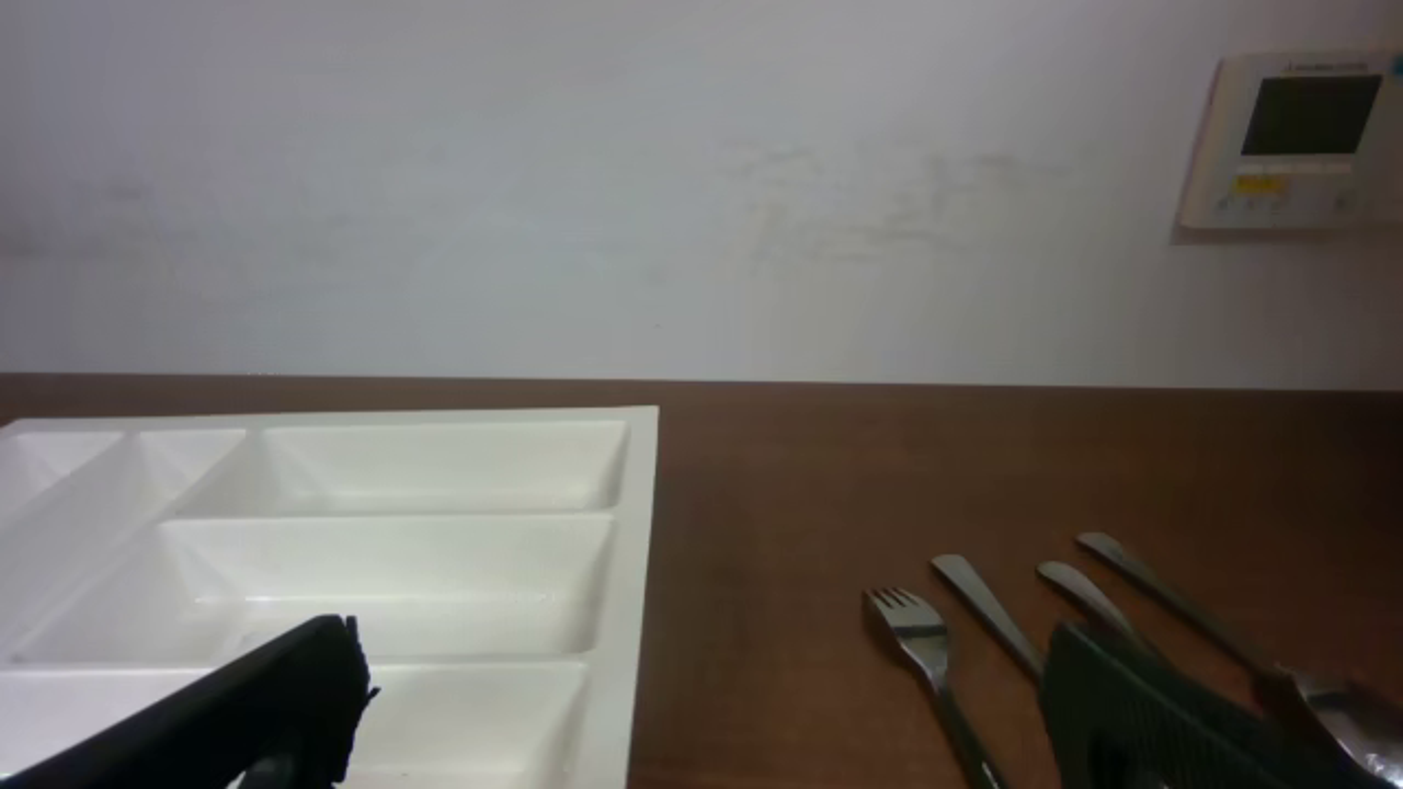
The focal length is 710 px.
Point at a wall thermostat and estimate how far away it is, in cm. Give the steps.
Location: (1298, 163)
Endpoints: (1291, 53), (1291, 226)
Span in the image = 226 − 53 = 173 px
True span ≈ 13.3 cm
Depth = focal length × true span / span in the image = 710 × 13.3 / 173 = 54.6 cm
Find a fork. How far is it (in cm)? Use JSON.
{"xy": [913, 621], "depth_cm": 35.7}
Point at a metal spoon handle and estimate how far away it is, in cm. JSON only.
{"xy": [1099, 544], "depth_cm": 41.5}
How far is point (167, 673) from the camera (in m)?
0.273
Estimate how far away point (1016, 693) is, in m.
0.321
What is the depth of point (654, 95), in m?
0.562
